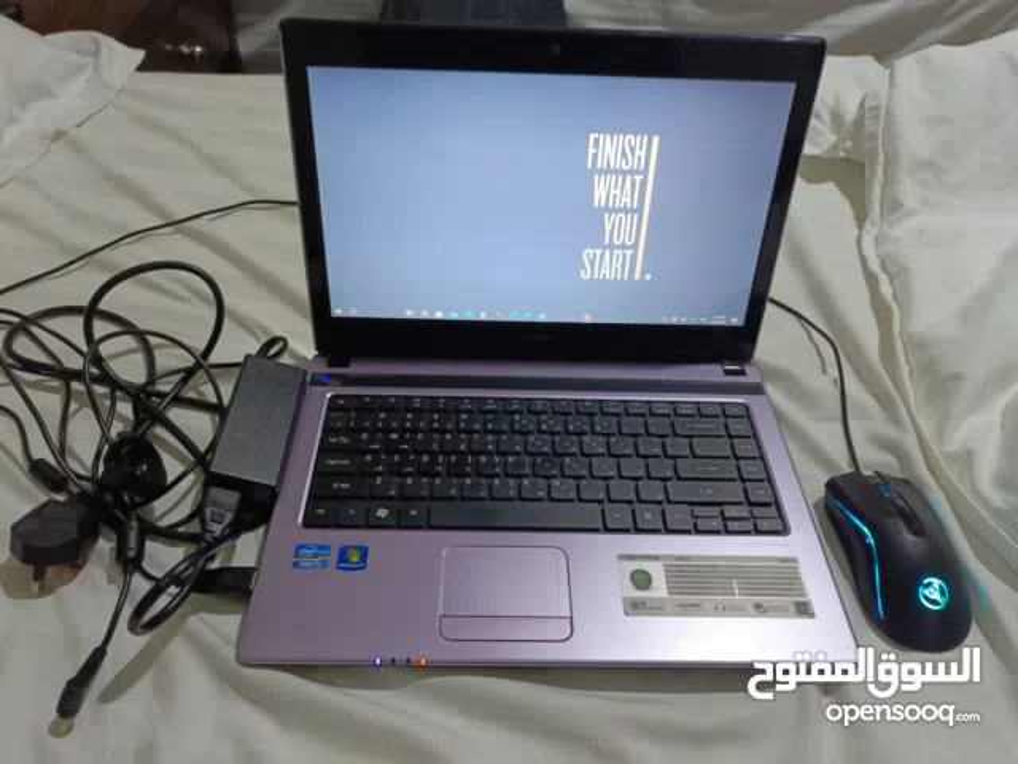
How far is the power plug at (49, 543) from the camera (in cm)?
44.0
